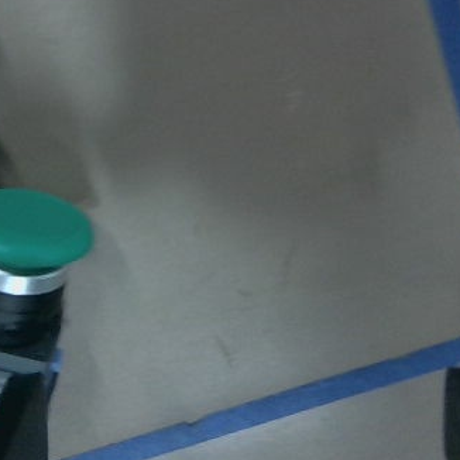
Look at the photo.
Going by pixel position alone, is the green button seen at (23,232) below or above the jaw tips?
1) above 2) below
1)
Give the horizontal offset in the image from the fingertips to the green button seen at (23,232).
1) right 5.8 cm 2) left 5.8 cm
2)
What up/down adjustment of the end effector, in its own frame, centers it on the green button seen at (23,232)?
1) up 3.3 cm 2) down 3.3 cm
1)
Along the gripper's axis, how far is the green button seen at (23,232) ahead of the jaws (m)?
0.021 m
